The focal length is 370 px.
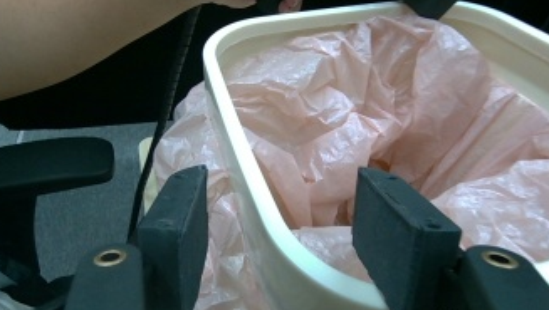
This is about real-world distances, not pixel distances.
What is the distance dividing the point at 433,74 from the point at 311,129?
7.8cm

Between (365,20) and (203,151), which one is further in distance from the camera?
(365,20)

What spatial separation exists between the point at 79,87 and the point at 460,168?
1.50 meters

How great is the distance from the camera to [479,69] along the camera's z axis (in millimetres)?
213

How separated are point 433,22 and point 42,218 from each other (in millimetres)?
1363

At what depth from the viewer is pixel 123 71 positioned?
1.41 meters

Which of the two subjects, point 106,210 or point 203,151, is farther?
point 106,210

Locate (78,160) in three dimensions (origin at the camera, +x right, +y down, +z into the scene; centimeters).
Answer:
(-26.2, 0.7, 46.8)

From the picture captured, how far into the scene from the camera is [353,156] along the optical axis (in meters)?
0.19

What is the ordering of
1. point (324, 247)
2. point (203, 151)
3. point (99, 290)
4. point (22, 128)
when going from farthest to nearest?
point (22, 128) > point (203, 151) > point (324, 247) > point (99, 290)

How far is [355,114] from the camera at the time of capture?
0.20m

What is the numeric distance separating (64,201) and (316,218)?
4.375 ft

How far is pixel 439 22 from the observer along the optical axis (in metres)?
0.21

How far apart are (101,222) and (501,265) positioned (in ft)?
4.40

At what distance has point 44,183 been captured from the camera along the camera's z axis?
436 millimetres

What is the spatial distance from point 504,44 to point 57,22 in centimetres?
31.7

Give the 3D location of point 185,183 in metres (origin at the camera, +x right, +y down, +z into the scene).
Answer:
(-0.023, 0.007, 0.093)

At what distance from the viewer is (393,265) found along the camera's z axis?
78mm

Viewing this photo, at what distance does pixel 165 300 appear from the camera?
7.1 centimetres

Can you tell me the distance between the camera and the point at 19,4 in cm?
28.3

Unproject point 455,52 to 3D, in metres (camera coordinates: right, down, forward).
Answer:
(0.099, -0.056, 0.209)

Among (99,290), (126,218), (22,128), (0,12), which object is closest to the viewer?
(99,290)

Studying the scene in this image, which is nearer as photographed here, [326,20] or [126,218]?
[326,20]
